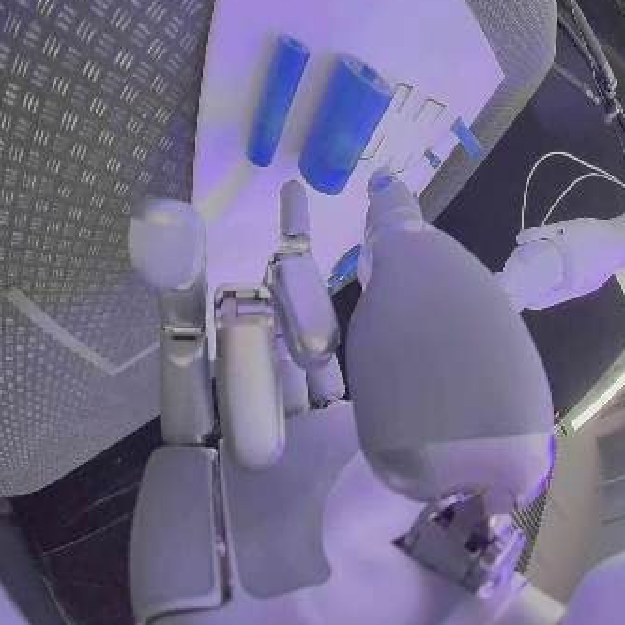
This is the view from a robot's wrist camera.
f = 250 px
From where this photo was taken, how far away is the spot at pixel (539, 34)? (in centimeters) 16.5 centimeters
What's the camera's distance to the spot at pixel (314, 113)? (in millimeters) 124 millimeters
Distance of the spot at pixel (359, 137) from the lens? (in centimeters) 11.3 centimeters
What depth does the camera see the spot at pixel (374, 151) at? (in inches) 6.5 inches
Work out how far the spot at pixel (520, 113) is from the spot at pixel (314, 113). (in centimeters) 72.9 centimeters
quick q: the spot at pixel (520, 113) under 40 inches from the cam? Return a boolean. True
